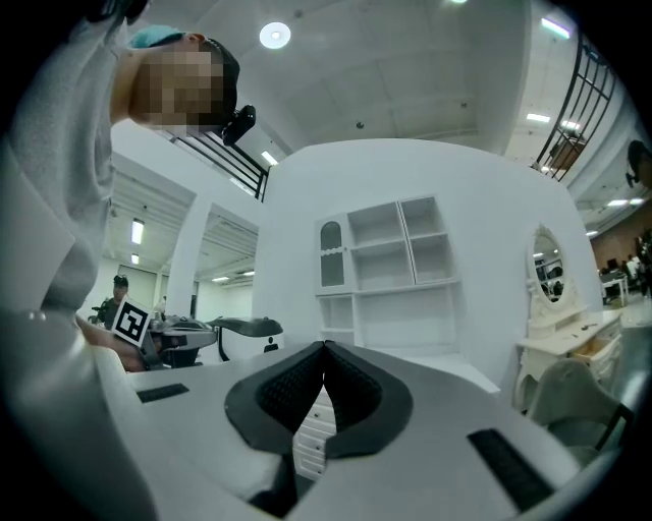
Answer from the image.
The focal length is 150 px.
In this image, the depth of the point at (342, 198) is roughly 1.6 meters.
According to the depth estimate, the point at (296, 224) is 1.8 meters from the camera.
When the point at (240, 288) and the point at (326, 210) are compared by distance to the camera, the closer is the point at (326, 210).
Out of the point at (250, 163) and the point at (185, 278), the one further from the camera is the point at (250, 163).
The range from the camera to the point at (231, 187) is 1.8 meters.
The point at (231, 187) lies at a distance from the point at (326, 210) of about 1.4 meters.
